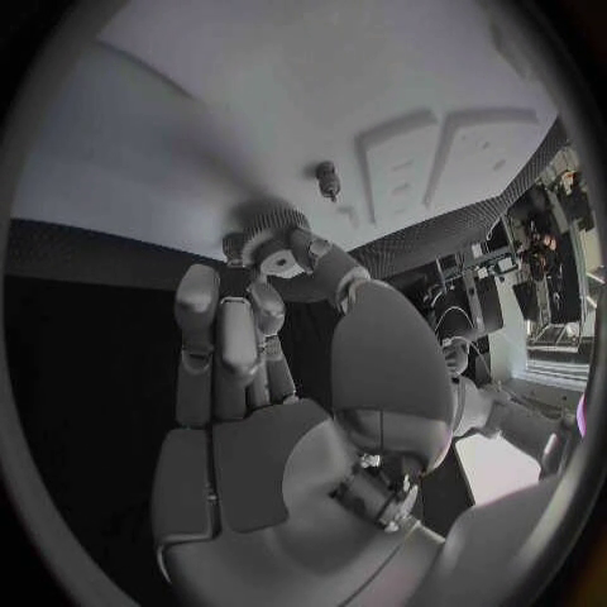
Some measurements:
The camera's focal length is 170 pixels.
- Tell me the distance from the viewpoint to the surface at [400, 172].
- about 99 mm
- Distance from camera: which is greater, the gear at pixel [263, 235] or the surface at [312, 118]?
- the gear at pixel [263, 235]
- Which has the larger distance to the camera, the surface at [200, 143] or the surface at [229, 272]?
- the surface at [229, 272]
- Determine whether the surface at [319, 114] is positioned farther from the camera than the surface at [226, 252]. True or false?
- false
- What's the z-distance of the surface at [281, 206] from the camera?
- about 125 mm
- Straight-line distance, the surface at [400, 172] to the surface at [200, 143]?
- about 130 mm
- Next, the distance between the gear at pixel [263, 235] and the surface at [226, 252].
- about 42 mm
